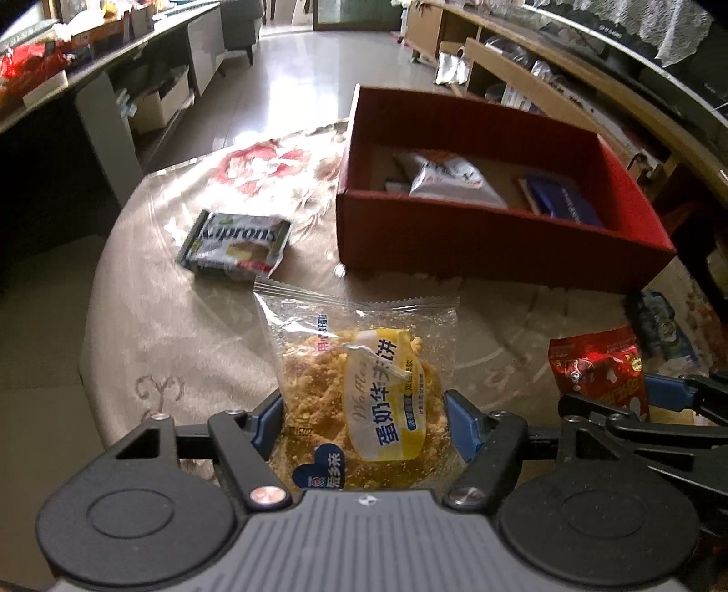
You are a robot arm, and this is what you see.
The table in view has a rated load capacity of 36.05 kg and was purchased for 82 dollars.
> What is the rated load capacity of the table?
The rated load capacity of the table is 36.05 kg.
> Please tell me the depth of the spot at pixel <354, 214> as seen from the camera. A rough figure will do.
191 mm
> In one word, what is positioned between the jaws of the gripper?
Packet
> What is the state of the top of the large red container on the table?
Open
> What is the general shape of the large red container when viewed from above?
Rectangular
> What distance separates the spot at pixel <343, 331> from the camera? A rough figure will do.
134 mm
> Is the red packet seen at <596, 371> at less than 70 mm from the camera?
no
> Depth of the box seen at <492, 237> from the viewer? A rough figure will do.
199 mm
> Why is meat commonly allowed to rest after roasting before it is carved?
Resting helps the meat retain its juices when it is carved.
